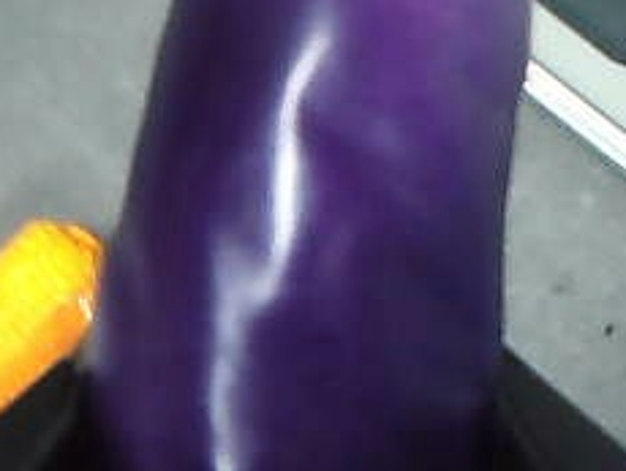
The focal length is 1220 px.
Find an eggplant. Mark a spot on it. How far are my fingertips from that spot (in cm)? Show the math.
Where the fingertips would meet: pixel (284, 394), depth ~ 12.3 cm
Eggplant: pixel (292, 355), depth ~ 9.2 cm
Forward = object depth - fingertip depth = 9.2 - 12.3 = -3.1 cm
Right of the fingertips ~ 0.0 cm
Down from the fingertips ~ -1.0 cm
Distance = sqrt(forward**2 + right**2 + down**2) = sqrt((-3.1)**2 + 0.0**2 + (-1.0)**2) = 3.3 cm
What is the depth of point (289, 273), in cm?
9.3
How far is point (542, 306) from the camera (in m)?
0.488
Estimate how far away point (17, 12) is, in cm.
53.7
